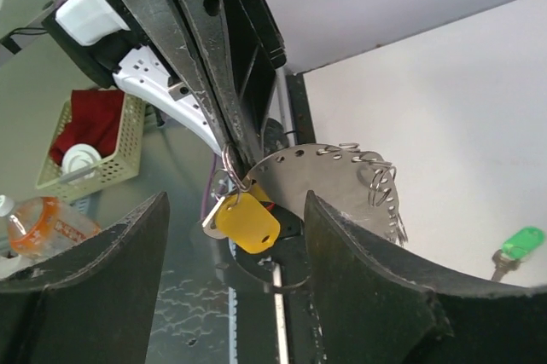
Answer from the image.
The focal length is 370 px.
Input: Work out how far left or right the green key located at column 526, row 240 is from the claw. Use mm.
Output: Should be 334 mm to the right.
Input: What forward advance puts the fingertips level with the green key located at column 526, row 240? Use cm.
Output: About 10.9 cm.
